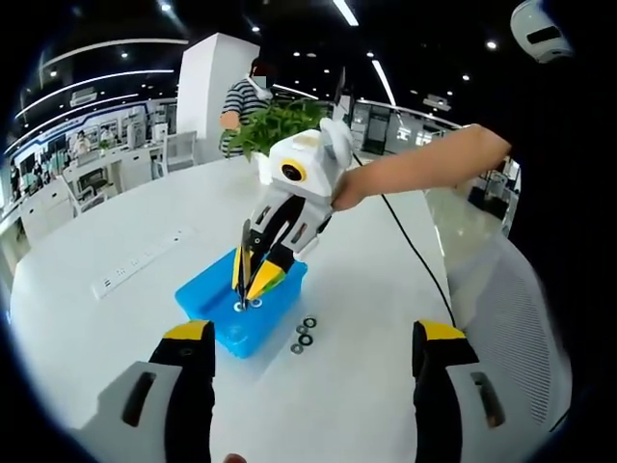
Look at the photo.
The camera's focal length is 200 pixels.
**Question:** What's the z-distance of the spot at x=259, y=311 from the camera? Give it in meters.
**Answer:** 0.275 m

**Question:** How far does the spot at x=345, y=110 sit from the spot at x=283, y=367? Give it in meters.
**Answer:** 2.220 m

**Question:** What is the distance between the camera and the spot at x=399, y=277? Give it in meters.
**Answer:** 0.377 m

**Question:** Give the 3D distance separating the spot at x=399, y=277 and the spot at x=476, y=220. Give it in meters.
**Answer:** 4.226 m

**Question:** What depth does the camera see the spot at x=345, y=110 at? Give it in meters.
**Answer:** 1.850 m

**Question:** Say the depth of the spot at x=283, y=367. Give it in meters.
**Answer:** 0.206 m

